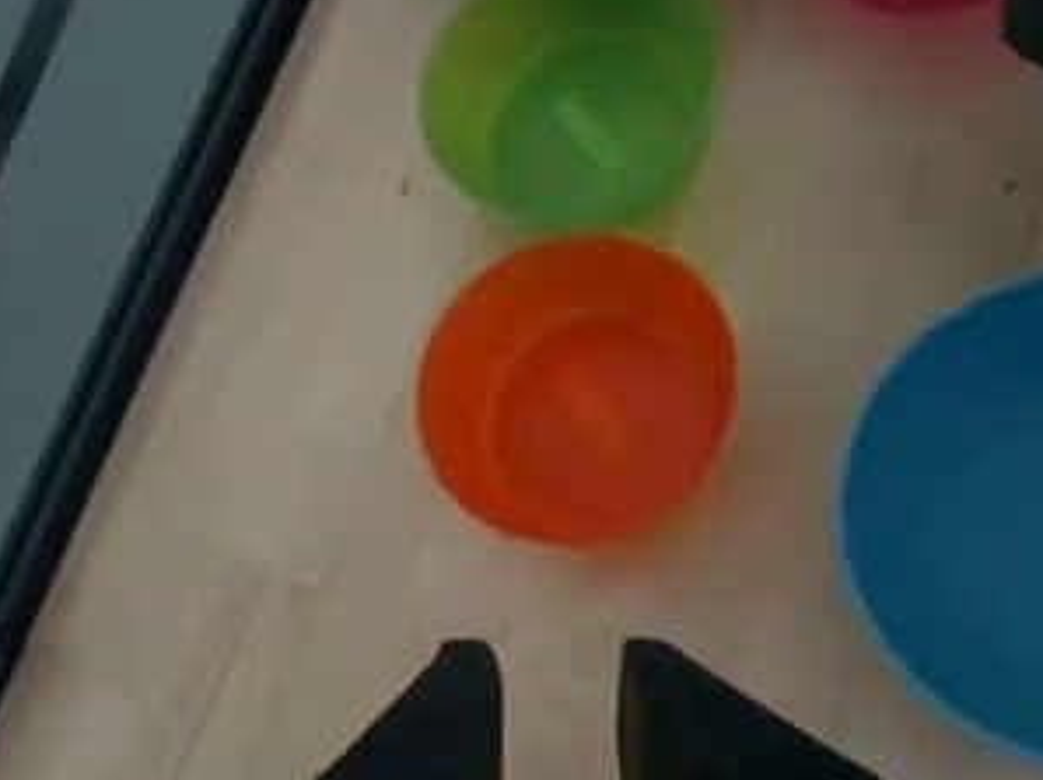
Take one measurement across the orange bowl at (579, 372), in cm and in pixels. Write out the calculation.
Real span ≈ 11.9 cm
Edge pixels: (418, 390), (733, 390)
Span in the image = 733 - 418 = 315 px
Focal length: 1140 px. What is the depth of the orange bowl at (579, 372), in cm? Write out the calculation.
Distance from the camera = focal length · real span / span in the image = 1140 · 11.9 / 315 = 43.1 cm
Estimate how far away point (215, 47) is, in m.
1.512
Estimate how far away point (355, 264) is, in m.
0.504
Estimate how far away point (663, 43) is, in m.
0.474
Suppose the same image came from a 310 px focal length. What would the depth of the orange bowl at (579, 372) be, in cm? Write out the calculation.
Distance from the camera = focal length · real span / span in the image = 310 · 11.9 / 315 = 11.7 cm
